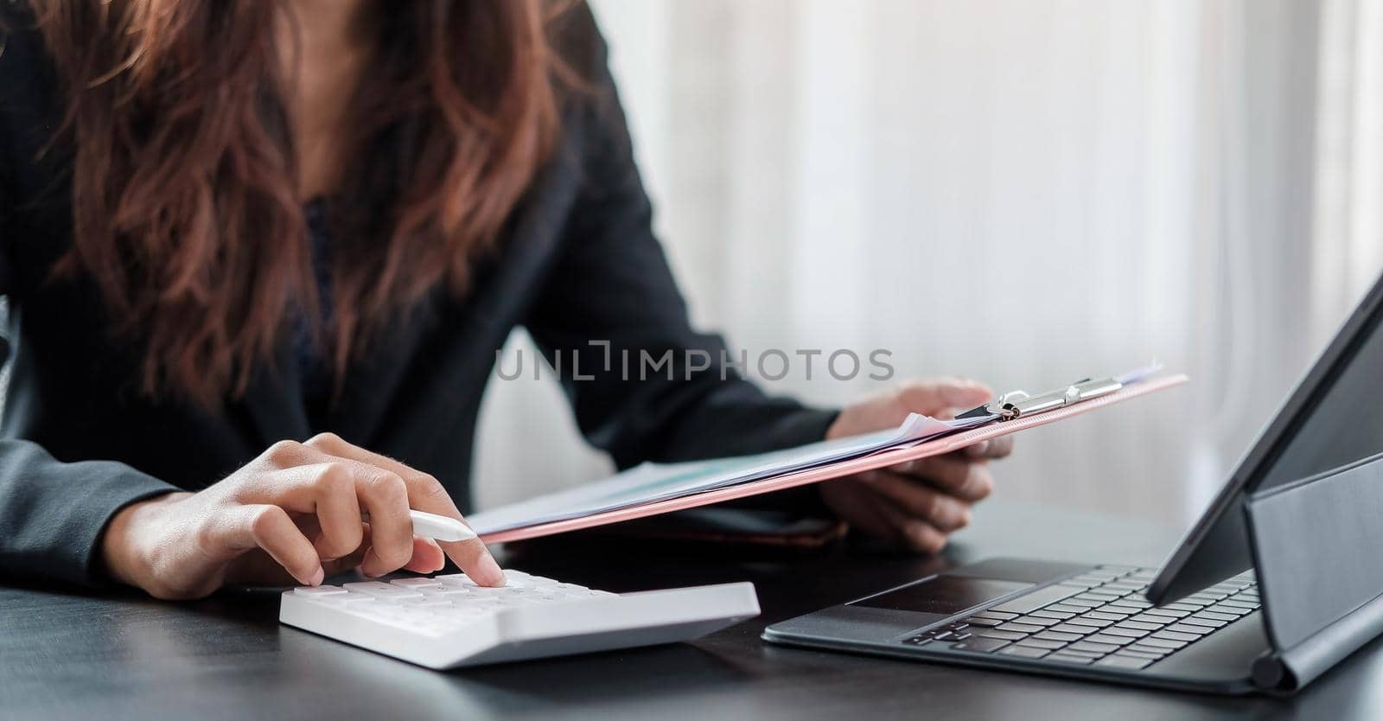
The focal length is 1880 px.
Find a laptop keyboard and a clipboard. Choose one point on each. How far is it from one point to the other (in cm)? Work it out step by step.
Laptop keyboard: pixel (1096, 622), depth ≈ 75.3 cm
Clipboard: pixel (981, 418), depth ≈ 76.4 cm
Offset across the image ≈ 9.2 cm
Depth offset = 76.4 − 75.3 = 1.1 cm
Total distance = √(offset across the image² + depth offset²) = √(9.2² + 1.1²) = 9.3 cm
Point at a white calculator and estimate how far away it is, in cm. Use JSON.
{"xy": [506, 616], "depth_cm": 67.0}
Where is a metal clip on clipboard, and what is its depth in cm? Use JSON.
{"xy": [1043, 400], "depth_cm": 79.5}
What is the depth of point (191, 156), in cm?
110.8
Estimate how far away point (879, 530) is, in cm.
102.7
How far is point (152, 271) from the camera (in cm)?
112.0
